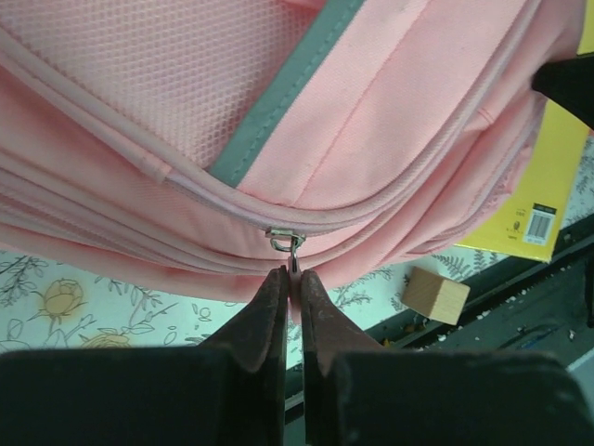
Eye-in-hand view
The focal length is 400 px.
- Give me the range from the camera to the spot at pixel column 90, row 31. Report lengths in inches. Digits only.
= 4.0
- The spot at pixel column 394, row 417 and the spot at pixel column 171, row 200: which of them is farther from the lens?
= spot at pixel column 171, row 200
- What's the z-distance of the spot at pixel column 480, row 155 from the camera? Report lengths in inches. Digits only.
= 8.0
- Using depth, how far is the spot at pixel column 240, row 142 from the spot at pixel column 480, row 155? Report lengths in inches. Digits only.
= 5.6
- What's the camera's distance to the spot at pixel column 421, row 57? Report lengths in inches. Digits only.
= 5.3
